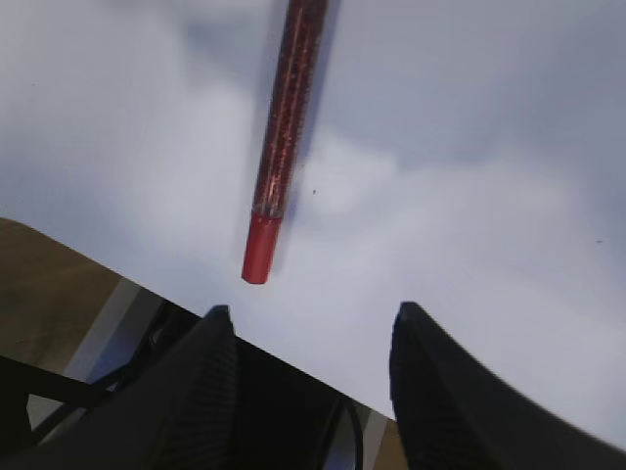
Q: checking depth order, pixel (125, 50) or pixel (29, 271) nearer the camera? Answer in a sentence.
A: Pretty sure it's pixel (125, 50).
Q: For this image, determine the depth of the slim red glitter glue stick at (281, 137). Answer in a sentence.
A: It's roughly 18.8 centimeters from the lens.
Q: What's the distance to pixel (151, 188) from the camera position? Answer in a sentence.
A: Its depth is about 22.0 centimeters.
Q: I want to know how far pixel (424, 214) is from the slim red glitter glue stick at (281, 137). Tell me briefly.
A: Best guess: 6.8 centimeters.
